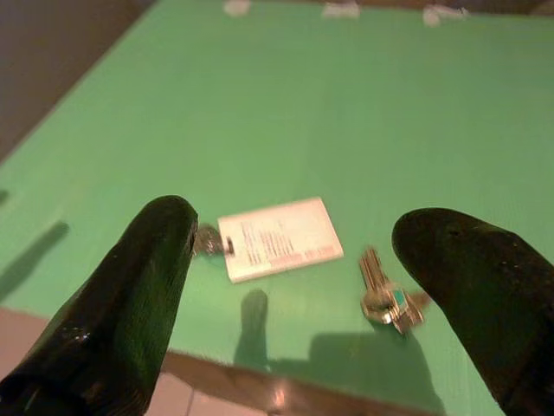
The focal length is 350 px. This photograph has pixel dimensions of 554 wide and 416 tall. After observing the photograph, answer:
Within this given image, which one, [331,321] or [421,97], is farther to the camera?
[421,97]

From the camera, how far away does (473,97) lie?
1.014 feet

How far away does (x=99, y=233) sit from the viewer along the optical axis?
24.5 cm

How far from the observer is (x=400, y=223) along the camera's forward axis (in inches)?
4.01

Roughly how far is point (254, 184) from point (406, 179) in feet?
0.368

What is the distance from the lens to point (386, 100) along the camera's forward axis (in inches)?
12.32

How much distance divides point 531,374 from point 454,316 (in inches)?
0.85

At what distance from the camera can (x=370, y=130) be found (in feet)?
0.951

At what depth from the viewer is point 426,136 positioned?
0.925 ft

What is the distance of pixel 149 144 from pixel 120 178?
0.133 feet

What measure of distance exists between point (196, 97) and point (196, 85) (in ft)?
0.067

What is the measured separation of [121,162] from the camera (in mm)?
285

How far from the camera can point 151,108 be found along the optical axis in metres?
0.326

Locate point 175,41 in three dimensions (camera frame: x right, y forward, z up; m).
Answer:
(-0.116, 0.399, 0.188)

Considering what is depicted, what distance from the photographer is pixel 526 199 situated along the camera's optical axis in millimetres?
239

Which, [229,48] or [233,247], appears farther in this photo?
[229,48]

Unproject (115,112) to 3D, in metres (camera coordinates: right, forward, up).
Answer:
(-0.150, 0.326, 0.087)

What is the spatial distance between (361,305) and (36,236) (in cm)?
22.6

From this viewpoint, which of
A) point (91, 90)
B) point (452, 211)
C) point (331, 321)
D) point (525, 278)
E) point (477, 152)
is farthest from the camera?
point (91, 90)

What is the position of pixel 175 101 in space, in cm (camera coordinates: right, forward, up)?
(-9.5, 33.0, 9.7)

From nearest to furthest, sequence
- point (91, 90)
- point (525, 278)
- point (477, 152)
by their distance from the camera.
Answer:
point (525, 278) < point (477, 152) < point (91, 90)

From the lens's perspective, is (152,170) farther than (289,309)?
Yes

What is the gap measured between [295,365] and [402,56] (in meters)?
0.313
